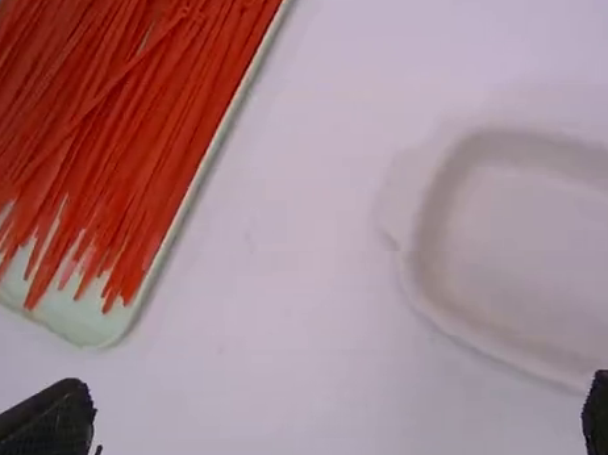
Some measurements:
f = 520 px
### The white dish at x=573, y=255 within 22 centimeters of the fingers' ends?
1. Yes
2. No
2

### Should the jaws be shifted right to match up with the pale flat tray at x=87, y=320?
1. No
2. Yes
1

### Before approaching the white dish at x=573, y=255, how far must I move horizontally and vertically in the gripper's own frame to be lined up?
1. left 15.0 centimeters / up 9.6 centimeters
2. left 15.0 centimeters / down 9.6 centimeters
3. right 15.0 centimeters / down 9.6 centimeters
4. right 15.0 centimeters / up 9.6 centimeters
3

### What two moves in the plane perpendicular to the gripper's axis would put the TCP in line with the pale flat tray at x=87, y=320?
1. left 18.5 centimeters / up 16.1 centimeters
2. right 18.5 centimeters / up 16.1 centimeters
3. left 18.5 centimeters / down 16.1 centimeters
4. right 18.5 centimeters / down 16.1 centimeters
3

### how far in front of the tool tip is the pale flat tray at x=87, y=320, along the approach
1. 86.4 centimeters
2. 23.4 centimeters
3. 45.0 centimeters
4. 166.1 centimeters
2

